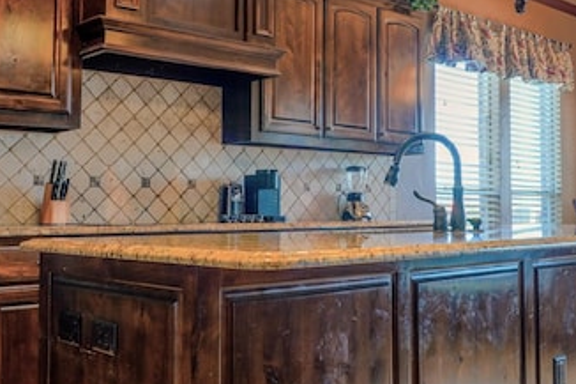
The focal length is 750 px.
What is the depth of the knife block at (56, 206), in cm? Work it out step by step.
Opposite edges: (51, 183), (51, 226)
True size: about 21.0 cm
Size in pixels = 226 - 183 = 43 px
Distance = focal length * true size / size in pixels = 750 * 21.0 / 43 = 366.3 cm
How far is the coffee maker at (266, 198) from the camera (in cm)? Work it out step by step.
Opposite edges: (263, 169), (264, 221)
True size: about 31.5 cm
Size in pixels = sqrt((264 - 263)^2 + (221 - 169)^2) = 52 px
Distance = focal length * true size / size in pixels = 750 * 31.5 / 52 = 454.3 cm
